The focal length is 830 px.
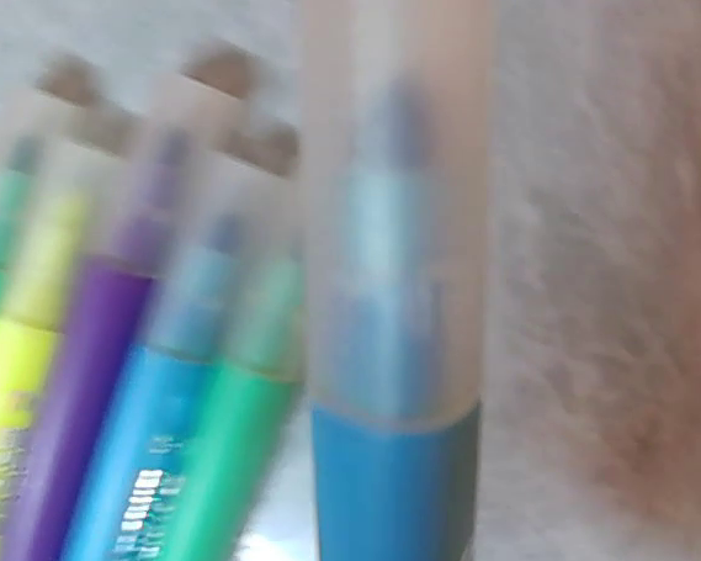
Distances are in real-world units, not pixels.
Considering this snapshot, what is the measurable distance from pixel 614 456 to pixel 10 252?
119 mm

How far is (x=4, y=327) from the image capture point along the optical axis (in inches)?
5.89

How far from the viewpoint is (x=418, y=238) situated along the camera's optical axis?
0.201 feet

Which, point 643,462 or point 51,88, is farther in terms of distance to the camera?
point 51,88

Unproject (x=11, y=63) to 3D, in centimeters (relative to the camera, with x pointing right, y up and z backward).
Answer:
(-7.2, 4.6, -16.1)

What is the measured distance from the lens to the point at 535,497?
0.459 feet

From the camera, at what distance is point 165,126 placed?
151 millimetres

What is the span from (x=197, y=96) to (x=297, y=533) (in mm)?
84

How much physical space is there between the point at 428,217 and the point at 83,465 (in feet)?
0.36

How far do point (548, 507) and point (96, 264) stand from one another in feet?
0.30

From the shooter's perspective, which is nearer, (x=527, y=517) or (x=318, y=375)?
(x=318, y=375)

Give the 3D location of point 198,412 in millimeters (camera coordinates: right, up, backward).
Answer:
(-26, -23, -141)

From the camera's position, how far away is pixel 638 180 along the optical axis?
0.439ft

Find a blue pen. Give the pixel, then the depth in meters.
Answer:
[391,527], 0.066 meters

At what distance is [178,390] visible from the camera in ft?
0.46

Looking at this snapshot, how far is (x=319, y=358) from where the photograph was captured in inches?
2.65

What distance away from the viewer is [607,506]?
0.14 meters

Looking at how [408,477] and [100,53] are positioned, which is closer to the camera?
[408,477]
